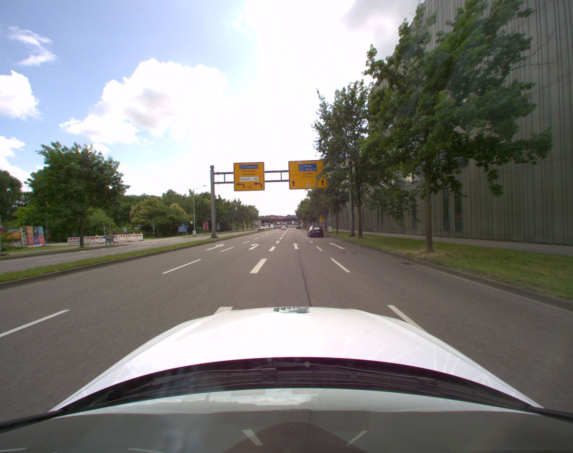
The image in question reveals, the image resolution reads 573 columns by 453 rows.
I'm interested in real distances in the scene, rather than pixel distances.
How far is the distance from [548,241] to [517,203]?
2.55 metres

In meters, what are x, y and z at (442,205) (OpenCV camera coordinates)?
(13.49, -1.81, 18.82)

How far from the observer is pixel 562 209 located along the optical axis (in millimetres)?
10430

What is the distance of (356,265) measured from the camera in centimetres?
805

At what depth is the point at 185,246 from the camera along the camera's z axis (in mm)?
15030

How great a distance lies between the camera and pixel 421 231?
22.0 metres

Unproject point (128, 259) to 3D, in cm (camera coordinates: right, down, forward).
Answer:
(-696, 145, 971)

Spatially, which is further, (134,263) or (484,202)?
(484,202)

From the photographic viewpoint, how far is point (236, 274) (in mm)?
6834

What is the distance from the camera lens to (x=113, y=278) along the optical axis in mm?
6492

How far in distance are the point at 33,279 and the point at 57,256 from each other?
12.0 meters

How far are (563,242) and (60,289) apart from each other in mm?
19630

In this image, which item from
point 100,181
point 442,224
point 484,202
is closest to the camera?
point 484,202

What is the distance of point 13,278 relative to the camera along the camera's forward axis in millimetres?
5901

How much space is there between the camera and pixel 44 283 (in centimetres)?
611

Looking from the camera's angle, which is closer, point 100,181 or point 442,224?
point 442,224

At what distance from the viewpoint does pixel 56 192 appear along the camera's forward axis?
62.6 feet

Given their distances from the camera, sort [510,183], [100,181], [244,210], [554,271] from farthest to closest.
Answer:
[244,210] → [100,181] → [510,183] → [554,271]

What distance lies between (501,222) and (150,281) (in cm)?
1885

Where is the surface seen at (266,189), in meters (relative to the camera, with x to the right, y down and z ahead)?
(-2.09, -3.83, 22.77)

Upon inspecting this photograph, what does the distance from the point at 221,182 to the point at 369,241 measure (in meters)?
15.7

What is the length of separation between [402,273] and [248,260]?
596 cm
